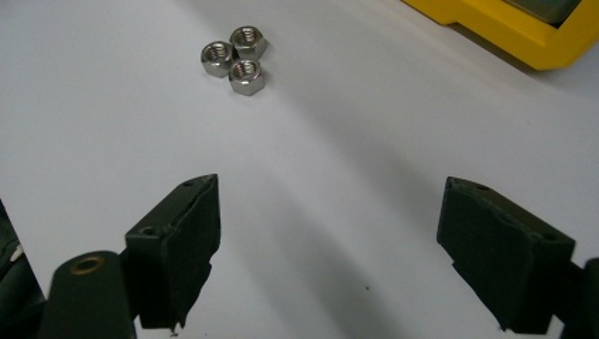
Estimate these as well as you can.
- gripper opening for the steel nut at (247,41): 2.0 cm
- depth to the steel nut at (247,41): 21.2 cm
